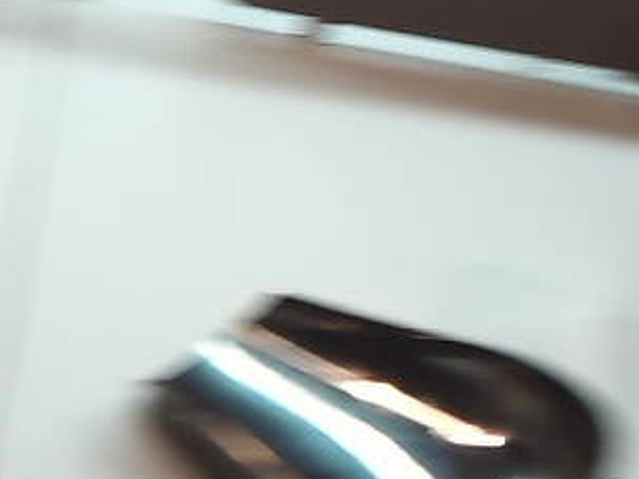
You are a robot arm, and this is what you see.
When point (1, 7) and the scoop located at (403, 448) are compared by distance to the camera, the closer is the scoop located at (403, 448).
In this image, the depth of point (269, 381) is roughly 33 centimeters.
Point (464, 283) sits 50 centimeters from the camera.
